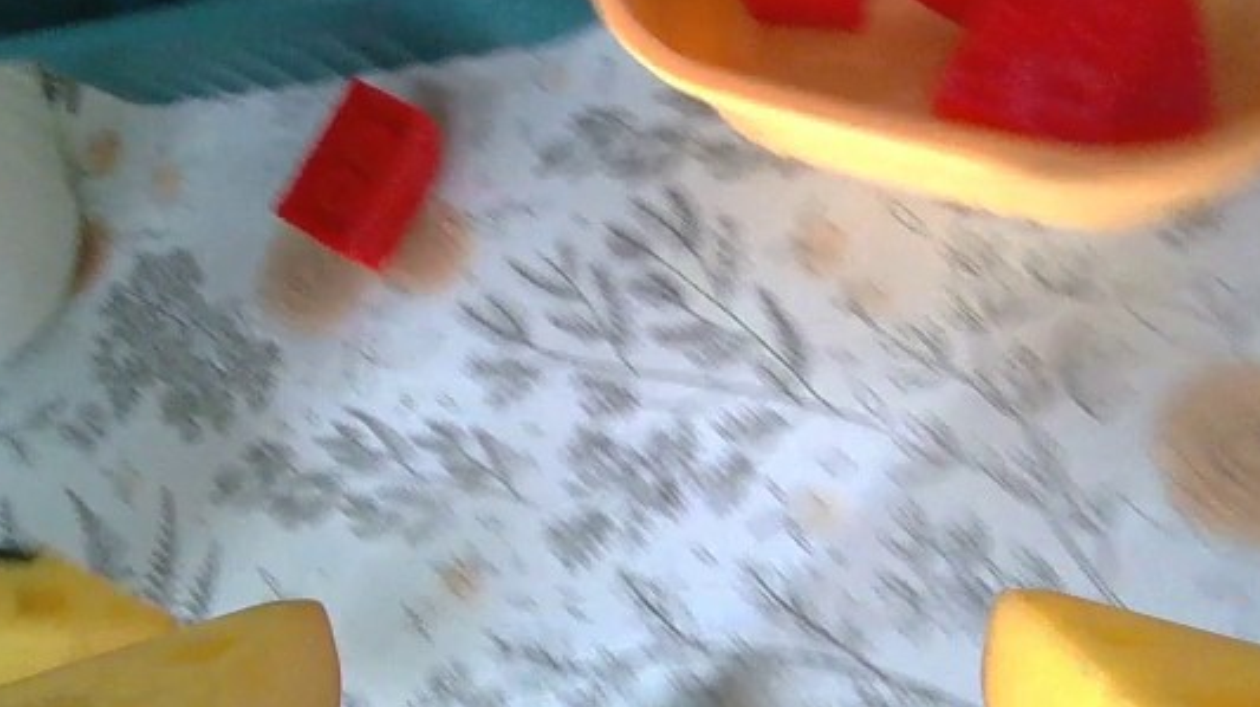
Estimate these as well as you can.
Q: Which side should I shove the red brick at <362, 173> from, right or left, so it slides out of the frame across the closer side edge?
A: Right.
Q: In a list sorted by decreasing x-coordinate, would an object exactly at the image centre come after or before the teal tray at <244, 36>?
A: Before.
